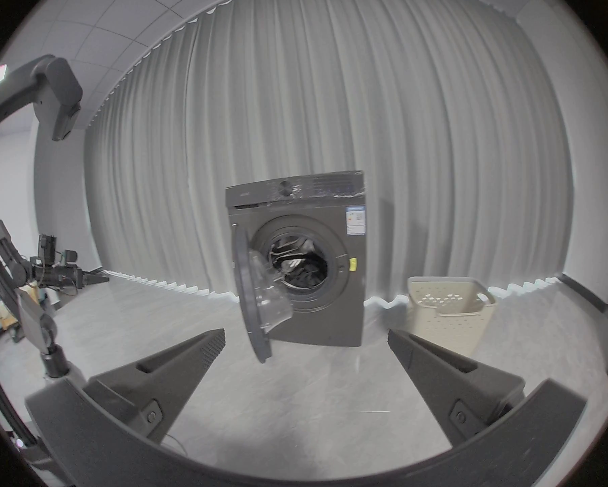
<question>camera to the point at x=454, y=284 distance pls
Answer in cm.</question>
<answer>69.3 centimeters</answer>
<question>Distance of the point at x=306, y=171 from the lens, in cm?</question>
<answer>109.4 centimeters</answer>
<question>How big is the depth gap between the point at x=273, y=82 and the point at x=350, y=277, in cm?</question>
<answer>20.8 centimeters</answer>
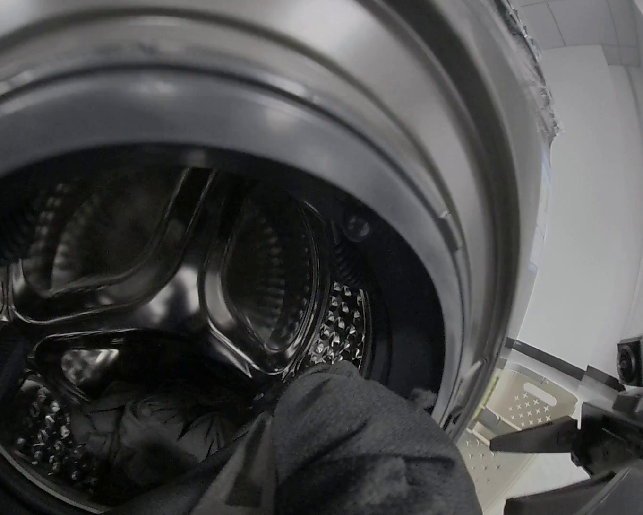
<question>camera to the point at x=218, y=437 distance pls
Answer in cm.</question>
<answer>24.2 centimeters</answer>
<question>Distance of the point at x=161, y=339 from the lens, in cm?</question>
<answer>29.0 centimeters</answer>
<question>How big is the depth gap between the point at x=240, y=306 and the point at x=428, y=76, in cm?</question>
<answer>28.6 centimeters</answer>
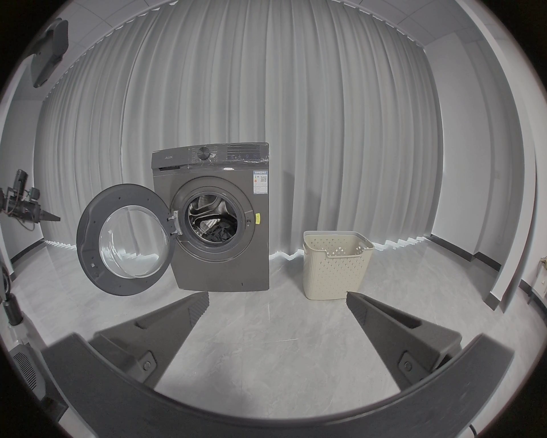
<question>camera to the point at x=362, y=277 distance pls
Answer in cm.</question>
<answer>73.5 centimeters</answer>
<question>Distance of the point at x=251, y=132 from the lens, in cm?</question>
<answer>98.4 centimeters</answer>
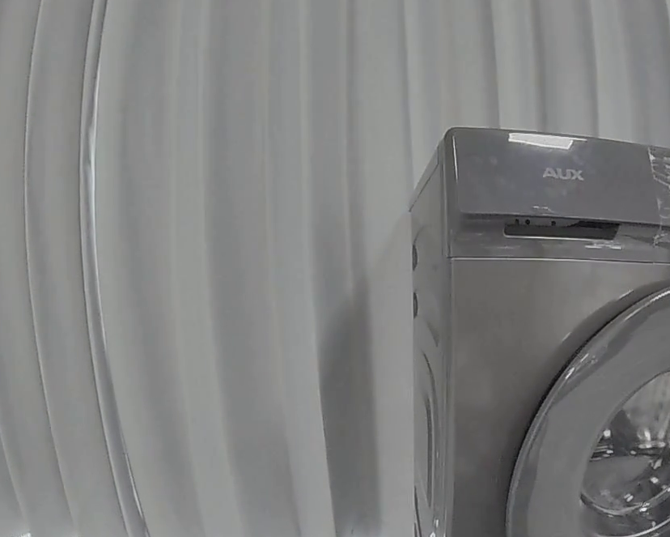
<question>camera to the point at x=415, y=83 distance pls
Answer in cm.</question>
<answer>80.6 centimeters</answer>
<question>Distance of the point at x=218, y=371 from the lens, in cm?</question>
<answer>78.3 centimeters</answer>
